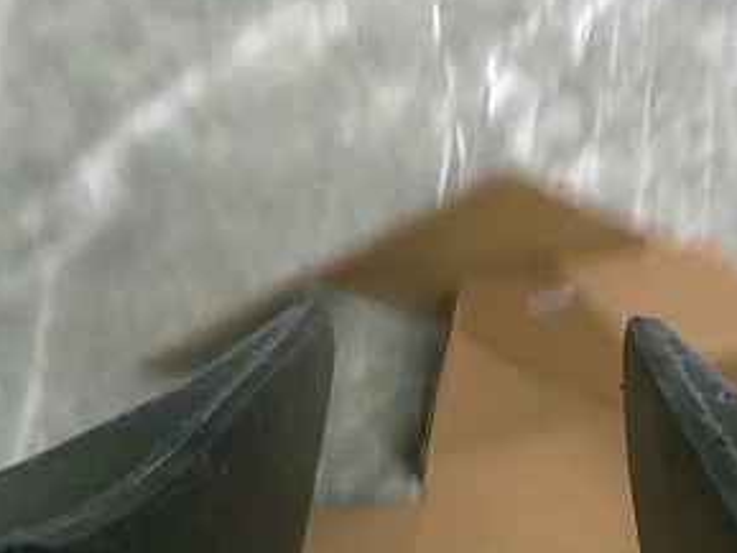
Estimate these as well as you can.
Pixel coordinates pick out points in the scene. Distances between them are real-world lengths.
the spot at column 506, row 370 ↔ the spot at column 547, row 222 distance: 9.3 centimetres
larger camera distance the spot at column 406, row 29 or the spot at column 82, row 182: the spot at column 406, row 29
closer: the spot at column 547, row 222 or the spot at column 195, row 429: the spot at column 195, row 429
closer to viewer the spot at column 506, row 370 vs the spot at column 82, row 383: the spot at column 82, row 383
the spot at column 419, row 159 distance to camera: 30.4 centimetres
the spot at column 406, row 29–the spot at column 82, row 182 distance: 11.3 centimetres
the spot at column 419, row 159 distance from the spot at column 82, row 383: 11.7 centimetres
